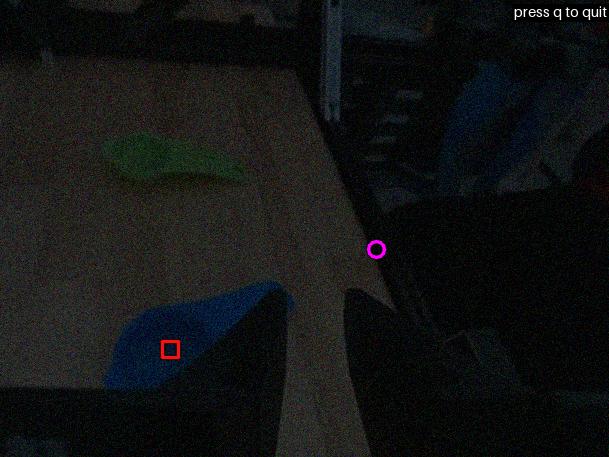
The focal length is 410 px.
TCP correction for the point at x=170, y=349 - Left: 8.4 cm and down: 12.1 cm
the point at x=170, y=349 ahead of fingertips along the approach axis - 14.8 cm
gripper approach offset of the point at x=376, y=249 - 27.2 cm
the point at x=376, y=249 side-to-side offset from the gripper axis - Right: 8.6 cm
